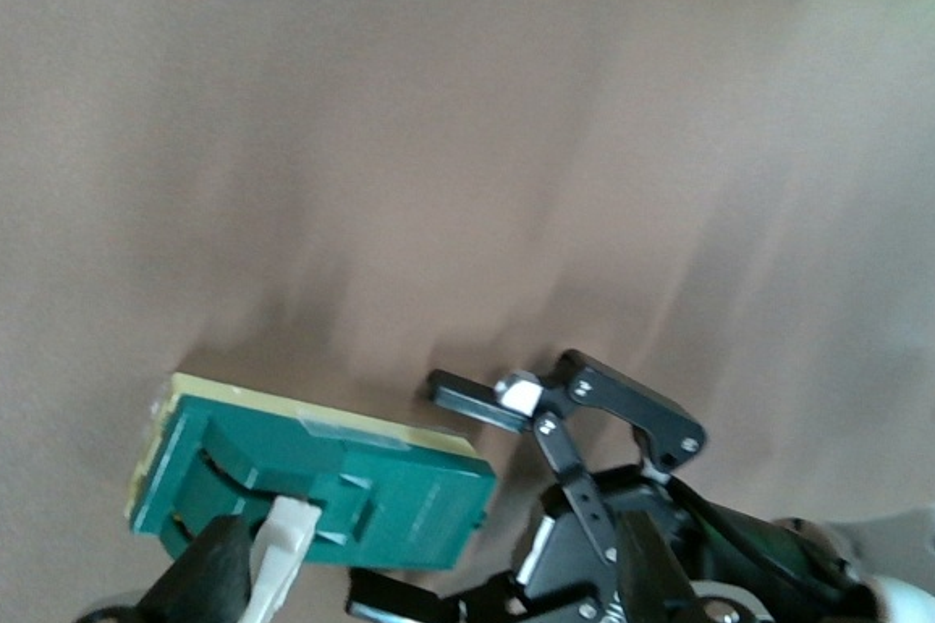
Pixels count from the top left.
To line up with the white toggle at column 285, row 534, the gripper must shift left.
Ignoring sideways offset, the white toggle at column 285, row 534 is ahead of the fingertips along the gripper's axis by 0.8 centimeters.
